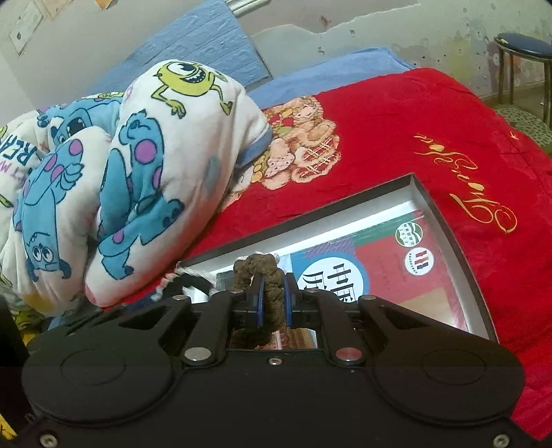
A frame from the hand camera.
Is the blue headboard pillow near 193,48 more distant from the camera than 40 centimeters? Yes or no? Yes.
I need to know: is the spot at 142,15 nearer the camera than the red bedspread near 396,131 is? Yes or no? No.
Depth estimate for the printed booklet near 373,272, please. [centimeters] 23.7 centimeters.
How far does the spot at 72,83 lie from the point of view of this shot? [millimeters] 810 millimeters.
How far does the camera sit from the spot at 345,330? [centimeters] 6.6 centimeters.
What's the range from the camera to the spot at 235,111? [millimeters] 434 millimeters.
